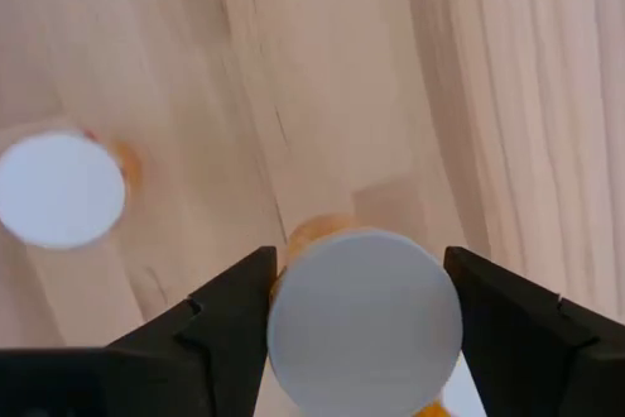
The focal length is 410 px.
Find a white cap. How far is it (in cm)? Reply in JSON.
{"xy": [56, 181], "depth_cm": 14.9}
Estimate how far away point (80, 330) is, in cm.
21.9
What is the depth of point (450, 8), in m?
0.256
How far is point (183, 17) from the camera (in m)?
0.214
